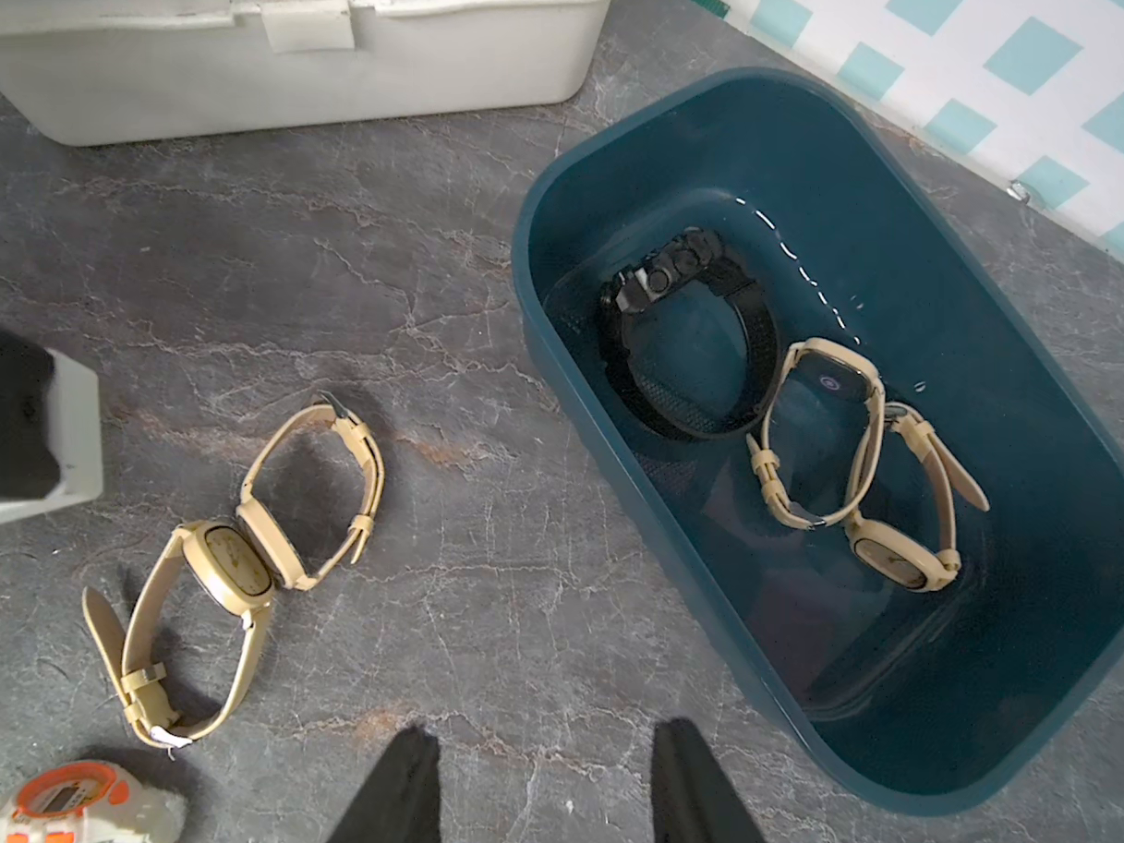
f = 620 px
Input: If you pan a magnifier upward starting at the photo's bottom edge, which of the white-and-orange watch @ <77, 806> or the black watch @ <698, 257> does it pass over first?
Output: the white-and-orange watch
Input: If columns are counted from the image's left edge, is the white-and-orange watch @ <77, 806>'s column number minus the black watch @ <698, 257>'s negative or positive?
Output: negative
Input: If detections are sorted by top-left-origin y in ascending order, which comes first, the white-and-orange watch @ <77, 806> or the black watch @ <698, 257>?
Output: the black watch
Input: In the camera's view, which way would the black watch @ <698, 257> need to slide to line up with the white-and-orange watch @ <77, 806>: left or right?
Output: left
